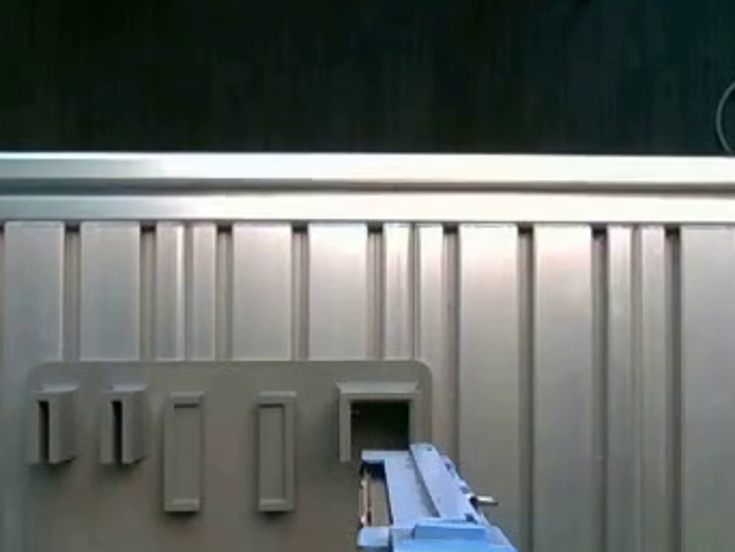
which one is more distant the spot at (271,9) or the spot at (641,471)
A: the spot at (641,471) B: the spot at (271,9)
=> B
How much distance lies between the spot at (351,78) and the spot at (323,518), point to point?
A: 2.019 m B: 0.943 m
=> B
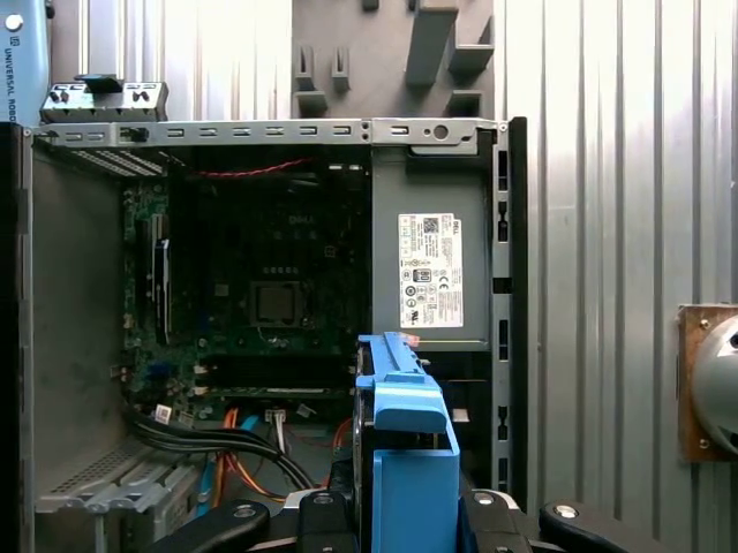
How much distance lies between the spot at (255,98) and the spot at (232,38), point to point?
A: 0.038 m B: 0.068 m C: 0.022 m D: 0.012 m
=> B
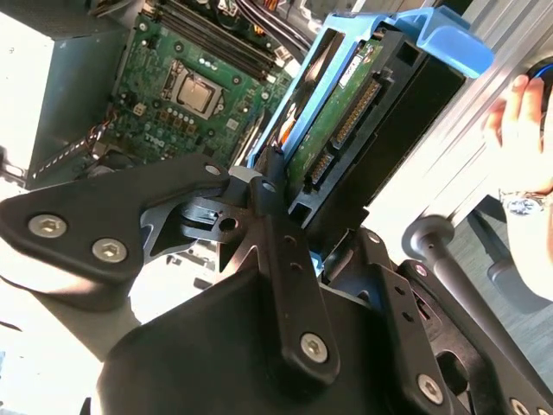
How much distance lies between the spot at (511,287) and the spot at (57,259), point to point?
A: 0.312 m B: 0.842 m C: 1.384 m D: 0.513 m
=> B
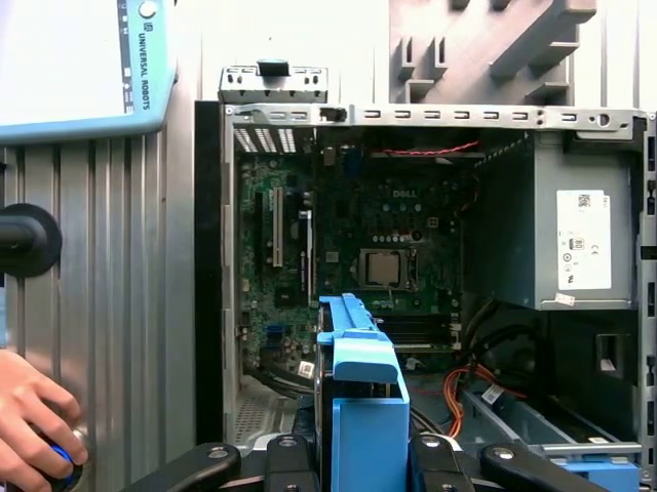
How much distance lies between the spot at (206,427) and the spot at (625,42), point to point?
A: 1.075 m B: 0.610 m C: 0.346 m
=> B
